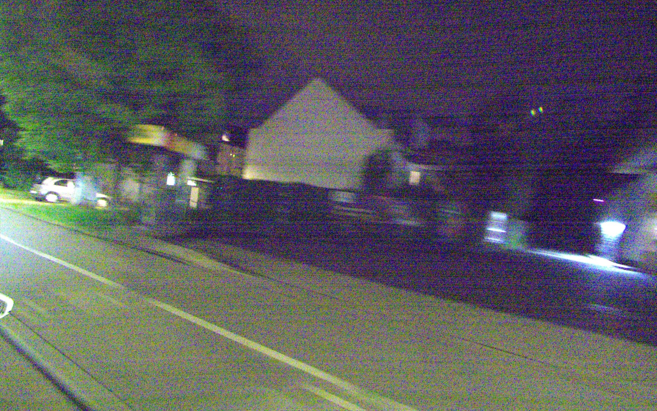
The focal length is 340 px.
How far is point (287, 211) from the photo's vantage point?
502 inches

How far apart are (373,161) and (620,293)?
1174 centimetres

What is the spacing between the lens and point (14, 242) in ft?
22.7

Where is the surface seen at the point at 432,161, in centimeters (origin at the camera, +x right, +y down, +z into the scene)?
(627, -311, 2072)

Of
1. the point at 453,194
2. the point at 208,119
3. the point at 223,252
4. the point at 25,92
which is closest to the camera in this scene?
the point at 223,252

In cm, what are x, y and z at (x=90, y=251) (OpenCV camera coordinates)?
(-483, 71, 680)

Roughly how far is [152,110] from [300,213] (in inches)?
239

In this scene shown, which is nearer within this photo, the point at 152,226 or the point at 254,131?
the point at 152,226

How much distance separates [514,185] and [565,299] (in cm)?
1815

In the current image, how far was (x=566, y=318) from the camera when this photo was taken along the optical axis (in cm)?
567

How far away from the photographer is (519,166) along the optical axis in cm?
2473

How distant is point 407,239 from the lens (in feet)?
45.7

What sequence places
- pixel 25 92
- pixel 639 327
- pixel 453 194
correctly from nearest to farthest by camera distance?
pixel 639 327, pixel 25 92, pixel 453 194

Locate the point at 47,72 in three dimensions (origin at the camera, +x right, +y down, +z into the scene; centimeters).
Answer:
(-666, -322, 795)

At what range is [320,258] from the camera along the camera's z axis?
8778 millimetres

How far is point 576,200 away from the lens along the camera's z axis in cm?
3442

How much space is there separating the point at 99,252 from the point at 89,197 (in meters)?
9.64

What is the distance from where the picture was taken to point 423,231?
46.5ft

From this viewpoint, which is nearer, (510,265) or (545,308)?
(545,308)

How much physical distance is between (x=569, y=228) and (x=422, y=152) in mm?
26052

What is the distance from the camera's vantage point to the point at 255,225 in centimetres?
1290

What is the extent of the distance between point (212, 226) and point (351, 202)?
17.4 feet
